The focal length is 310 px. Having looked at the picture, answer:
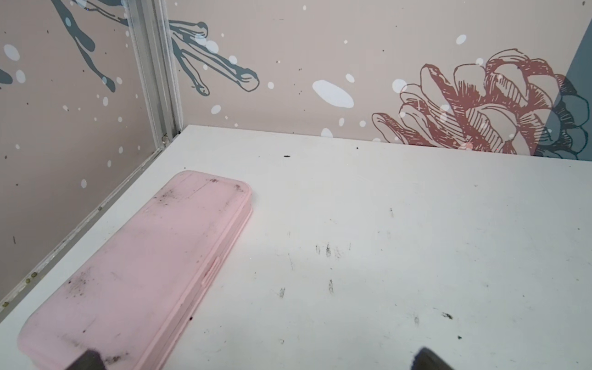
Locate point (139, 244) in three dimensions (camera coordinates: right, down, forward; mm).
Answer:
(-128, 45, 236)

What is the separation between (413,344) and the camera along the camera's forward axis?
0.734 feet

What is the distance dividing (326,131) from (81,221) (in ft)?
1.21

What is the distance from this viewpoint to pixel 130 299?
198mm

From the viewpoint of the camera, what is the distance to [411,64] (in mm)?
445

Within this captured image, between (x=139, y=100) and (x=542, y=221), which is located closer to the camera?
(x=542, y=221)

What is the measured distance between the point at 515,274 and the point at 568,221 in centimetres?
10.8

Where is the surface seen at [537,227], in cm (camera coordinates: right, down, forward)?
(22.7, 3.8, 33.1)

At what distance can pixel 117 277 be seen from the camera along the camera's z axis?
0.21 metres

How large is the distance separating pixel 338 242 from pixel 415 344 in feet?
0.32

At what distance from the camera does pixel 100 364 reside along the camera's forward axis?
0.287ft

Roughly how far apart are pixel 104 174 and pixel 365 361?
1.235 feet

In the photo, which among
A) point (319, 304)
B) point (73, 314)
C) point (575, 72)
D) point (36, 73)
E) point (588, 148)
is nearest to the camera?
point (73, 314)

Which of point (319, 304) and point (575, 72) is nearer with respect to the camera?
point (319, 304)

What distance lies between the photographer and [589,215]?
0.35 m

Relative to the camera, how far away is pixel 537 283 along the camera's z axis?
0.903 feet

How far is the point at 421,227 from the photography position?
32.0 cm

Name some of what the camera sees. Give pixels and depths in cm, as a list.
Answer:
- pink oblong case (140, 279): 21.1 cm
